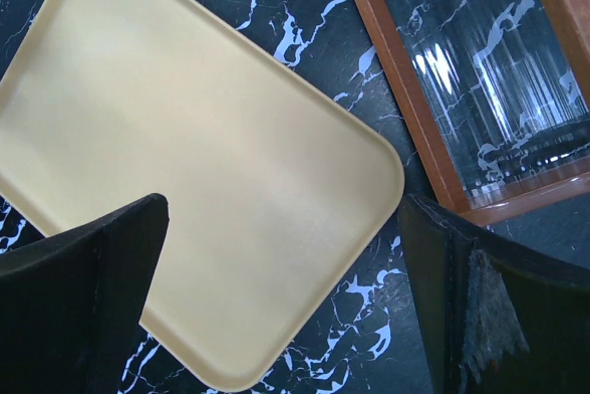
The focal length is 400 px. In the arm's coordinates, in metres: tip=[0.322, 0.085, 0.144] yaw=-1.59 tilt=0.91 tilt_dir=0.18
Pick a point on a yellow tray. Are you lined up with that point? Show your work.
Yellow tray: at (129, 96)
Going straight down, the gripper lands at: (331, 182)
Error right in the image ≈ -0.156 m
Error up in the image ≈ 0.064 m
Image right, in the arm's axes = (cos(yaw), sin(yaw)) = (cos(-1.59), sin(-1.59)) = (-0.019, -1.000)
Image up, in the arm's axes = (-sin(yaw), cos(yaw)) = (1.000, -0.019)
Move = error right · image right + error up · image up = -0.156 · (-0.019, -1.000) + 0.064 · (1.000, -0.019) = (0.067, 0.155) m
New position = tip + move = (0.322, 0.085) + (0.067, 0.155) = (0.389, 0.240) m
Distance to move = √(0.067² + 0.155²) = 0.169 m
Lined up (within 0.02 m)? 0.169 ≥ 0.02, so no
